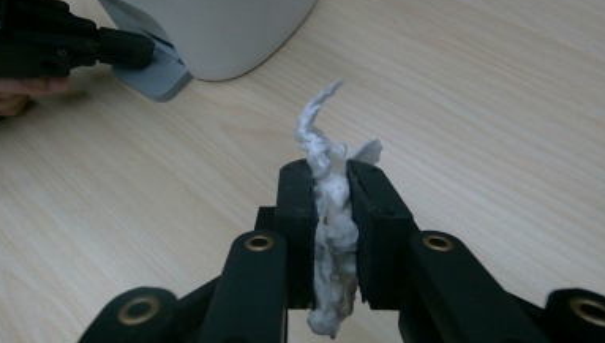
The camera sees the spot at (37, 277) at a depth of 23 cm.
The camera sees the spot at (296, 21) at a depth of 30 cm.
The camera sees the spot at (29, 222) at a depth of 25 cm.
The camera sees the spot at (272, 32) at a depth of 28 cm.
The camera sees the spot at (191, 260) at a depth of 23 cm.
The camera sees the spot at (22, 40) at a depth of 22 cm.
